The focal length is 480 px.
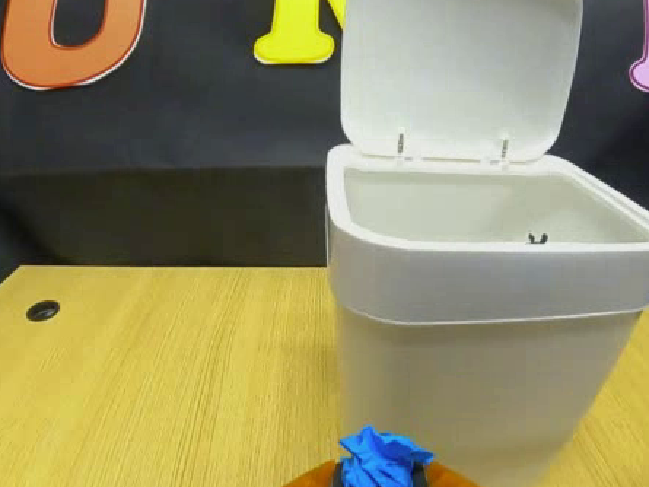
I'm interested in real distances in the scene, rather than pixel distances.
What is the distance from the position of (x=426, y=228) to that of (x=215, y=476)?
0.28m

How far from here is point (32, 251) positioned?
0.67 meters

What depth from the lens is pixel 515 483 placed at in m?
0.27

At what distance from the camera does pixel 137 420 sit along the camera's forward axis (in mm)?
376

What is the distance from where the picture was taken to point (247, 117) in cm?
59.6

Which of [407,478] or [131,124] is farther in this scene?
[131,124]

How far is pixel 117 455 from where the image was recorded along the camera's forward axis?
334 millimetres

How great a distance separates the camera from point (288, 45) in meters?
0.56

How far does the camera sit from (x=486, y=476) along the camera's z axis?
0.853 ft

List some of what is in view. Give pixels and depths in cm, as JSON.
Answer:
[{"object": "desk", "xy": [110, 427], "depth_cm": 36.4}, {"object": "bin", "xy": [489, 327], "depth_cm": 19.6}, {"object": "blue crumpled paper", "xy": [381, 474], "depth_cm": 13.0}]

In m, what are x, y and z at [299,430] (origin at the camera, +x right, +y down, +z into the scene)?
(-0.025, 0.181, 0.370)

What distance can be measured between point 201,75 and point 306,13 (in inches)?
6.40

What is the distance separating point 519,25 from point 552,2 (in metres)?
0.03

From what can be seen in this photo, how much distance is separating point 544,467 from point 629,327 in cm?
14.1

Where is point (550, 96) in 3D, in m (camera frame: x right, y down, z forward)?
(0.169, -0.132, 0.312)

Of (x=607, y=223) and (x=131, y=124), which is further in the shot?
(x=131, y=124)

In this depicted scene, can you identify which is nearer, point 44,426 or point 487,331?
point 487,331

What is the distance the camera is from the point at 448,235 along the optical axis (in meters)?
0.35
